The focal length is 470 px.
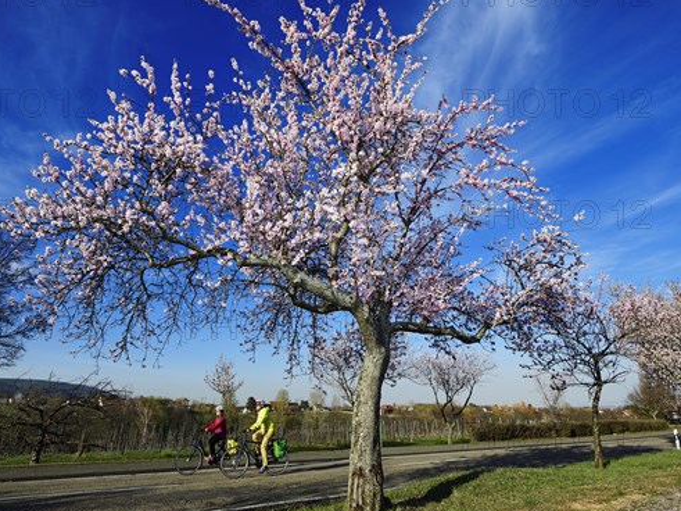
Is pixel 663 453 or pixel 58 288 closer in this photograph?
pixel 58 288

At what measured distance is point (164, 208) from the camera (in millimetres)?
8715

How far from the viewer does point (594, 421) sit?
1571 centimetres

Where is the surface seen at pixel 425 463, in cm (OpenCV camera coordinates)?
(339, 835, 1905)

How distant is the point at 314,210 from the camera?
8.96 meters

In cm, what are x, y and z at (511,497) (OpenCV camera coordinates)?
(356, 507, 999)

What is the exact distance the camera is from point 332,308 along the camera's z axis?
10212 mm

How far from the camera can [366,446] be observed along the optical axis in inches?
344

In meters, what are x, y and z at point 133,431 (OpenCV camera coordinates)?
(-11.94, 10.10, 26.49)

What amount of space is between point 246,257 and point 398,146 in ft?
12.5

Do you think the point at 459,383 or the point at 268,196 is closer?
the point at 268,196

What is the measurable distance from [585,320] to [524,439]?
2911cm

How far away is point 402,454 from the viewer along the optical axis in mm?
24500

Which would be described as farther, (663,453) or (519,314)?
(663,453)

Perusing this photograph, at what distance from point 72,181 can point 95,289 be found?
2.19m

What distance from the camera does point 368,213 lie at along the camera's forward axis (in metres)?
9.40

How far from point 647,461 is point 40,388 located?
77.8 feet

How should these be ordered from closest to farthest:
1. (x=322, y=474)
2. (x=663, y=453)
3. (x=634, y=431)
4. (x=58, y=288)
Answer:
1. (x=58, y=288)
2. (x=322, y=474)
3. (x=663, y=453)
4. (x=634, y=431)

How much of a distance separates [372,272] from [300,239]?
149cm

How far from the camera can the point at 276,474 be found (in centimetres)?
1523

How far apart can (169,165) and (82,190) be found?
5.44ft

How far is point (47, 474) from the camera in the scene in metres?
14.8

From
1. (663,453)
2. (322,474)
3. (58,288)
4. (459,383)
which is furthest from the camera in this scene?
(459,383)
